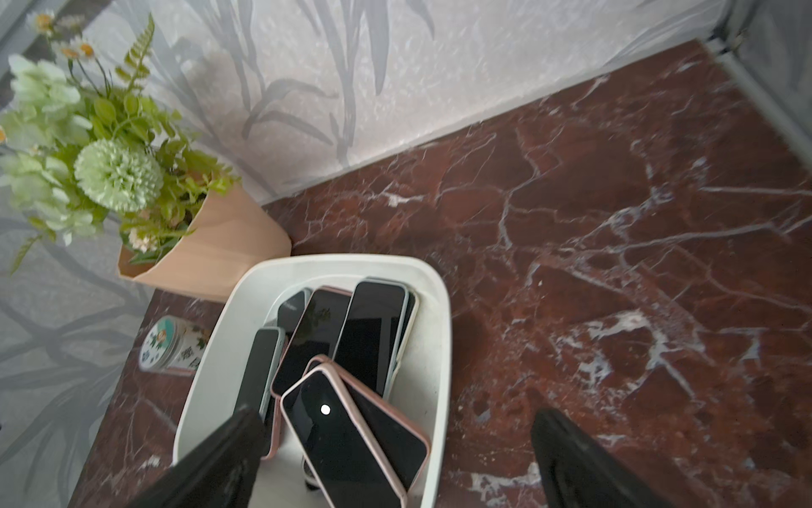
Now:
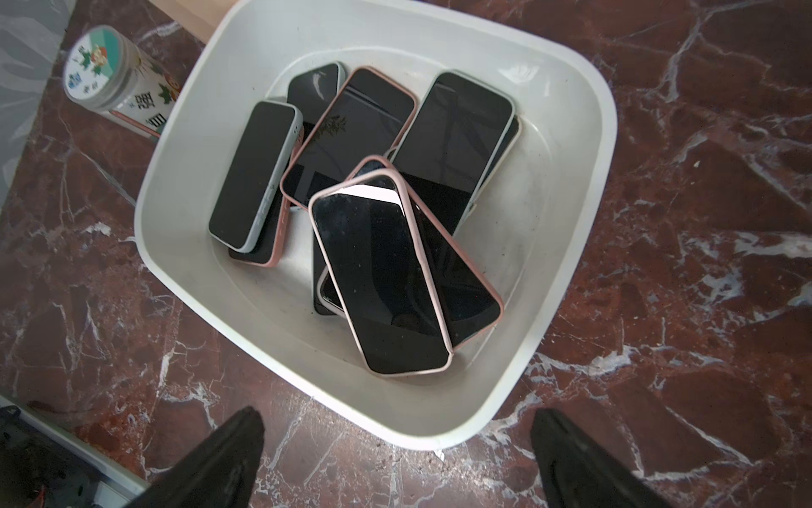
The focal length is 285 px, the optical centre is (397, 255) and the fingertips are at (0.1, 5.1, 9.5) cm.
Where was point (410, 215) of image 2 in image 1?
[342, 392]
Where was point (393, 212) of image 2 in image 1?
[332, 394]
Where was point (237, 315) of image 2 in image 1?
out of view
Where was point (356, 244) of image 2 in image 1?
[315, 425]
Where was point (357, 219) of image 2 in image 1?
[311, 406]
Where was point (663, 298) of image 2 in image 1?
[559, 392]
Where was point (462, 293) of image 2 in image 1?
[404, 440]
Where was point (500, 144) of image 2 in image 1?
[404, 314]
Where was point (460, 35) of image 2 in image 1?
[359, 263]
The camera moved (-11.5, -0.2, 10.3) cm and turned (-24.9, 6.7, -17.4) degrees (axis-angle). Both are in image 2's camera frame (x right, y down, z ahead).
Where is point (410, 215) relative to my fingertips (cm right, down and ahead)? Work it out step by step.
Match in image 1: (342, 392)
Lens distortion: small
Without the rotation = (342, 392) rotated by (24.9, -6.7, 17.4) degrees = (294, 237)
Disparity in x = 294 - 410 = -116 px
Pixels from centre = 294 - 397 = -103 px
Depth = (focal length * move right - pixels from centre * move ahead) / disparity = (285 * (-11.5) - (-103) * 10.3) / (-116) = (-3277.5 - (-1060.9)) / (-116) = -2216.6 / (-116) = 19.1 cm
Right of the camera: about 0.9 cm
Down from the camera: about -2.5 cm
From the fingertips = (right, down, depth) - fingertips = (0.9, -2.5, 19.1) - (0.1, 5.1, 9.5) = (0.8, -7.6, 9.6) cm
Between the fingers? no
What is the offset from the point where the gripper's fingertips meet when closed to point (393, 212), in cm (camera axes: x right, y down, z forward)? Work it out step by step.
Match in image 1: (332, 394)
Lens distortion: small
Without the rotation = (332, 394) rotated by (24.9, -6.7, 17.4) degrees = (284, 236)
Disparity in x = 284 - 393 = -109 px
Pixels from centre = 284 - 397 = -113 px
Depth = (focal length * move right - pixels from centre * move ahead) / disparity = (285 * (-11.5) - (-113) * 10.3) / (-109) = (-3277.5 - (-1163.9)) / (-109) = -2113.6 / (-109) = 19.4 cm
Right of the camera: about -0.3 cm
Down from the camera: about -2.7 cm
From the fingertips = (right, down, depth) - fingertips = (-0.3, -2.7, 19.4) - (0.1, 5.1, 9.5) = (-0.4, -7.8, 9.9) cm
Between the fingers? no
